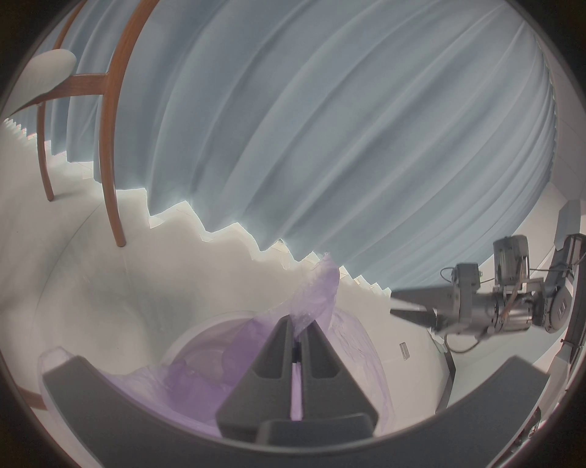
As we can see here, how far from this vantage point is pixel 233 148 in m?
0.345

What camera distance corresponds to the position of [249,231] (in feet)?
1.901

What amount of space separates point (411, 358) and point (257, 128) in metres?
1.459

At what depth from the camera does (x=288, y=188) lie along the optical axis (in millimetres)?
457

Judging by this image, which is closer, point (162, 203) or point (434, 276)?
point (162, 203)

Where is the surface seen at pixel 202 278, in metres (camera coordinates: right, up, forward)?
(-0.254, -0.124, 0.404)

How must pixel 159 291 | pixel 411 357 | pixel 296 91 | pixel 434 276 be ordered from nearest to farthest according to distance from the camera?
pixel 296 91, pixel 159 291, pixel 411 357, pixel 434 276

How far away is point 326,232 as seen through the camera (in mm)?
556

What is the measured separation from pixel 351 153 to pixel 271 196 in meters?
0.266

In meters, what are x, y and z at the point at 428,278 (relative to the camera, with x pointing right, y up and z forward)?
(1.158, -0.365, 1.059)

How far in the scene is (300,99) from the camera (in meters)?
0.291

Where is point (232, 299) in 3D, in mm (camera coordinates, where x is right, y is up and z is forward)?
(-172, -188, 422)

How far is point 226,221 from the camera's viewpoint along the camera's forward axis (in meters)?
0.513

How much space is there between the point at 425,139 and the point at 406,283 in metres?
1.095

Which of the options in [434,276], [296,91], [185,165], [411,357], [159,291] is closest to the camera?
[296,91]

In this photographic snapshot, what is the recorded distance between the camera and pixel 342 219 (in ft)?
1.693

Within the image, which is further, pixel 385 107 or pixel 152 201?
pixel 152 201

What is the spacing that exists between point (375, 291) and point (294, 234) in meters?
0.788

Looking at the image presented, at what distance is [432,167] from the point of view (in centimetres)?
43.7

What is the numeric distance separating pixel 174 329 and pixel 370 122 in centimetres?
66.8

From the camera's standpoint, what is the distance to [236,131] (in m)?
0.325

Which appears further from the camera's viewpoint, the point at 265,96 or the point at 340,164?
the point at 340,164
